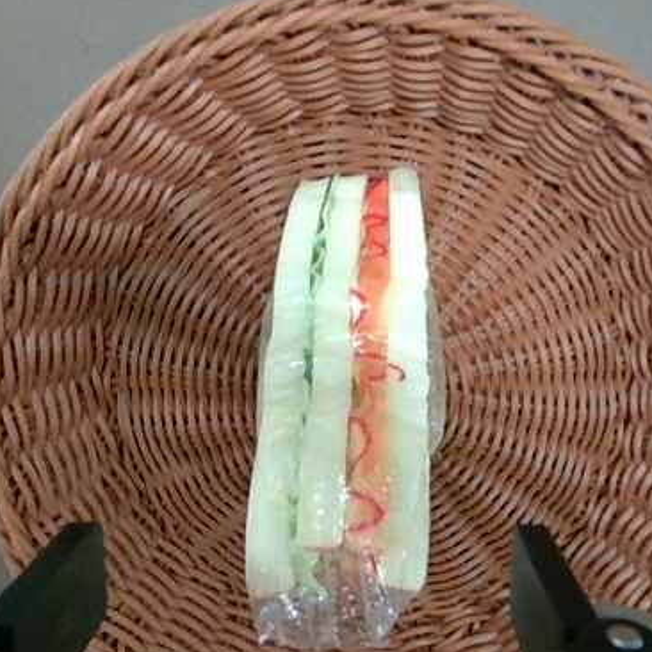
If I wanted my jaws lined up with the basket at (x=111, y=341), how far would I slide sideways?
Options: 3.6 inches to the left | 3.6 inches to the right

3.6 inches to the left

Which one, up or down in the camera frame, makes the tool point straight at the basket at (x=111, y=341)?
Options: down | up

up

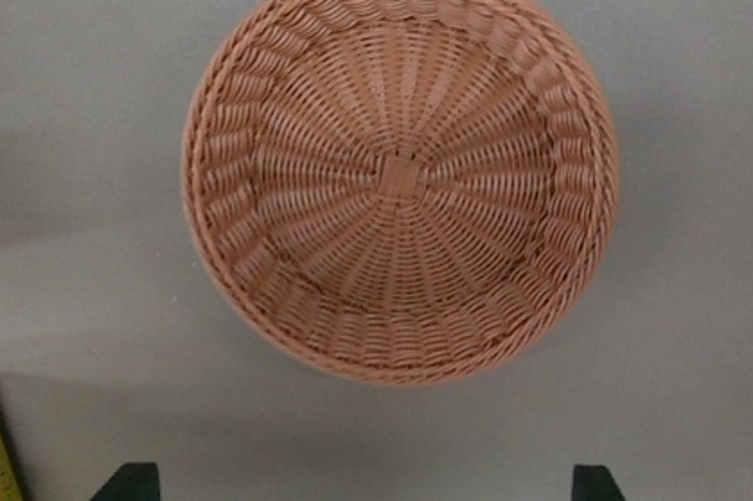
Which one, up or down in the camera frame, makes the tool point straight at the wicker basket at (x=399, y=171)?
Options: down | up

up

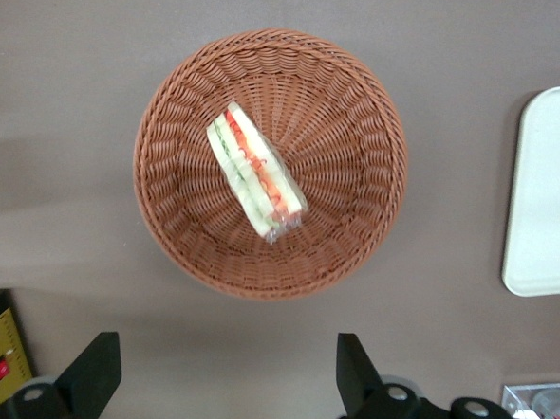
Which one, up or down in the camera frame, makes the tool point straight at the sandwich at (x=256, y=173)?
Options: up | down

up

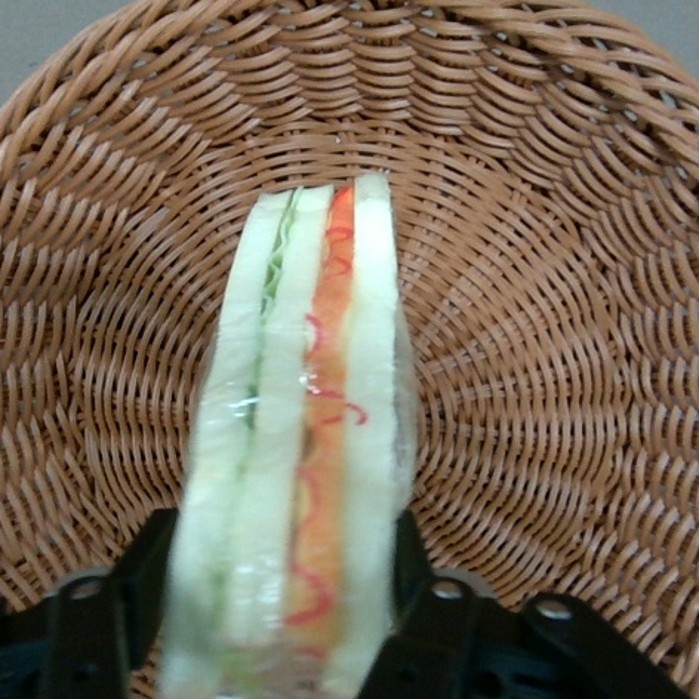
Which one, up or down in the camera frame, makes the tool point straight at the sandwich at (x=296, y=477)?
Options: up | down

up

